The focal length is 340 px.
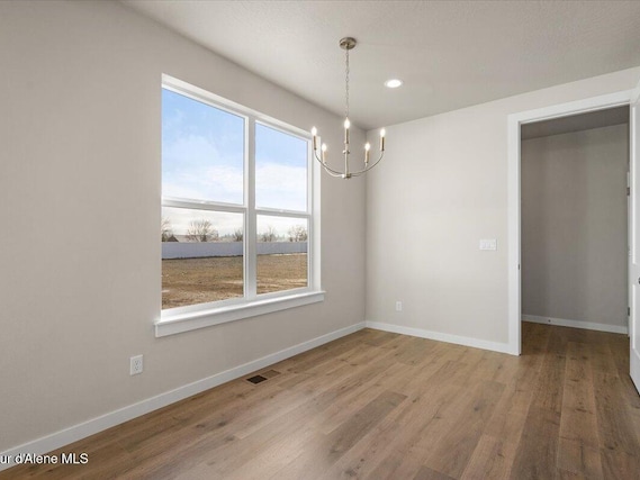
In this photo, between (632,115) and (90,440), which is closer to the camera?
(90,440)

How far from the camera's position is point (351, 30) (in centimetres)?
249

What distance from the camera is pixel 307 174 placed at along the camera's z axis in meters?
4.04

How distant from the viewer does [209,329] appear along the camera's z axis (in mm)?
2817

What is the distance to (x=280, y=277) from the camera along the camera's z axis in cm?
367

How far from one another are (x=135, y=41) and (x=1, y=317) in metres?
1.88

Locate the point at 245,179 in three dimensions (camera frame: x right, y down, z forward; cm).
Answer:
(-70, -57, 327)

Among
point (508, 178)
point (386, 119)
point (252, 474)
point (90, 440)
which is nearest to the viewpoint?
point (252, 474)

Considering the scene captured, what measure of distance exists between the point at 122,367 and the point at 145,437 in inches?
18.6

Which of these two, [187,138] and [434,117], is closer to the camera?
[187,138]

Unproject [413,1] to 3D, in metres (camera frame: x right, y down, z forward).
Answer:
(0.60, -1.52, 2.17)

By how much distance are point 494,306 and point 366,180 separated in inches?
89.1

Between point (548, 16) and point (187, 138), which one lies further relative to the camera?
point (187, 138)

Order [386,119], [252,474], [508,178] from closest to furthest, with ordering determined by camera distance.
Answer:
[252,474]
[508,178]
[386,119]

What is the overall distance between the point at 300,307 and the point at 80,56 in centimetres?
272

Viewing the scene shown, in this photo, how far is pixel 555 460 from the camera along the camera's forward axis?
1830 millimetres

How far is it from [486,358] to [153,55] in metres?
3.94

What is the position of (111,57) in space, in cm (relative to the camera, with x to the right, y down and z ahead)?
(-134, -117, 226)

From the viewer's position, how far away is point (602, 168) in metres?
4.46

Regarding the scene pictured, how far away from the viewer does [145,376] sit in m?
2.42

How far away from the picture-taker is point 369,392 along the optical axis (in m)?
2.70

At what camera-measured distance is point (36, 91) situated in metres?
1.96

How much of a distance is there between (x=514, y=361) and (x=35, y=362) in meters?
3.81
